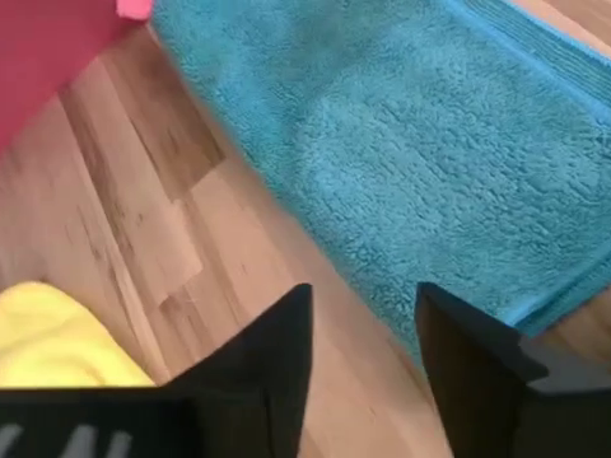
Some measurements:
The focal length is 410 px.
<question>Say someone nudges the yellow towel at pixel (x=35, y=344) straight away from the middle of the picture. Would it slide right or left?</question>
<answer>left</answer>
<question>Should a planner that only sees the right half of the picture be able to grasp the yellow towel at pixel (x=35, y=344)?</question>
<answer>no</answer>
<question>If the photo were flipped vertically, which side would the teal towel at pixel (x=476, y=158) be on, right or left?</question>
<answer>right</answer>
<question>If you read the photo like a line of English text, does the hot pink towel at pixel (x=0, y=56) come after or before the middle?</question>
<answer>before</answer>
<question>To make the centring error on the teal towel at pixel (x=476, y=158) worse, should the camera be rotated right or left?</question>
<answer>left</answer>
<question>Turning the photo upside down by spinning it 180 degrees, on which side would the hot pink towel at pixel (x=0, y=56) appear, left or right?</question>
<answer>right</answer>
